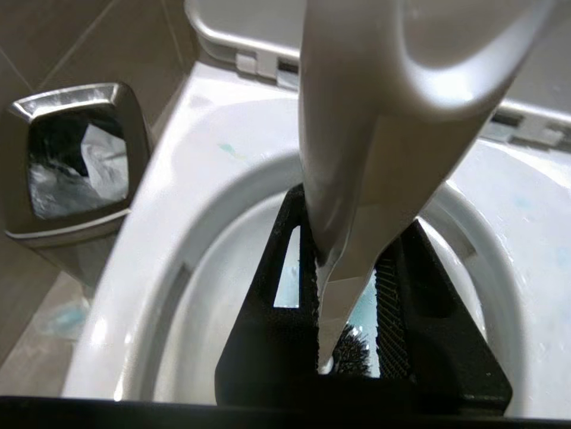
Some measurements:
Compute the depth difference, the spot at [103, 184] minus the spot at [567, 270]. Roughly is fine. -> 252 mm.
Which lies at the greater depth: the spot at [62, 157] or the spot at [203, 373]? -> The spot at [62, 157].
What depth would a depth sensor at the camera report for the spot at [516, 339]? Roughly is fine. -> 294 mm.
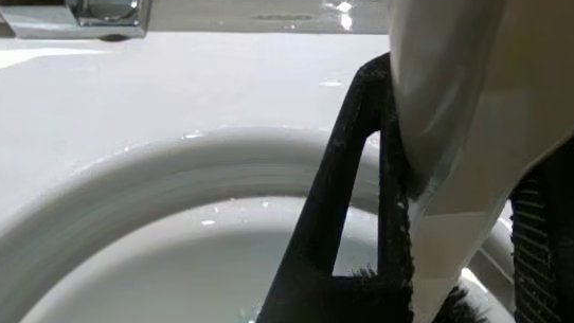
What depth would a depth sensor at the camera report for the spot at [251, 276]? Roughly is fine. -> 338 mm.
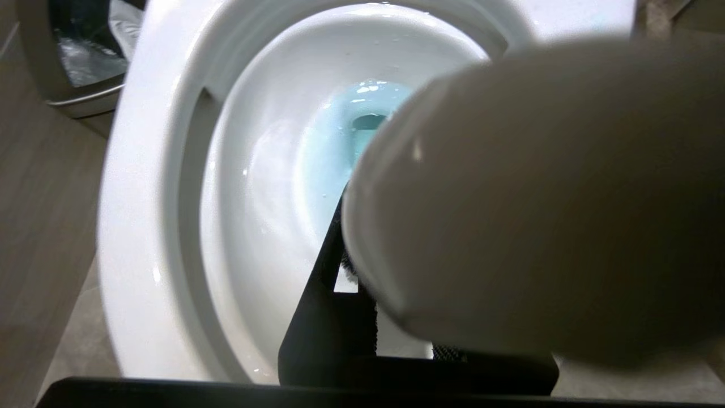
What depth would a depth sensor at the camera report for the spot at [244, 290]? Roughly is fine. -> 302 mm.
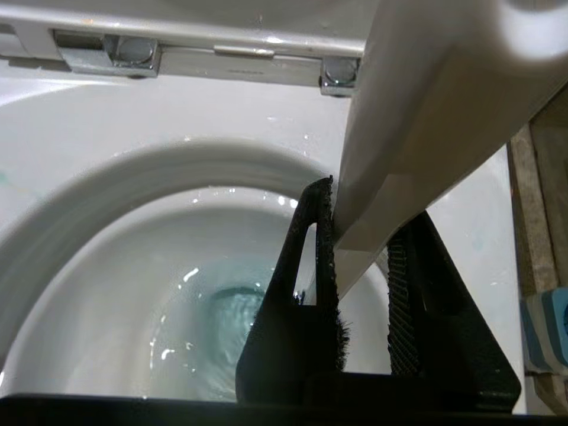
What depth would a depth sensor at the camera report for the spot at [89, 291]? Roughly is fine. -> 304 mm.
